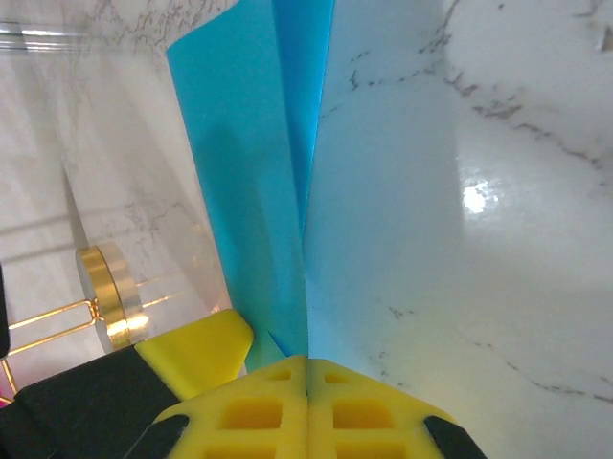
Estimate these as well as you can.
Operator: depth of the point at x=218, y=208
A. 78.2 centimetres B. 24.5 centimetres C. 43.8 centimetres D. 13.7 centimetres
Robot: D
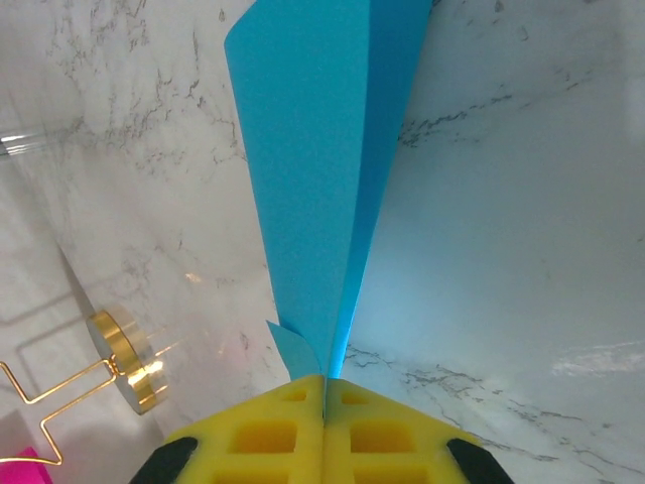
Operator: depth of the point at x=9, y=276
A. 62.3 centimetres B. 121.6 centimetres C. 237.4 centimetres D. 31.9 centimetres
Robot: A
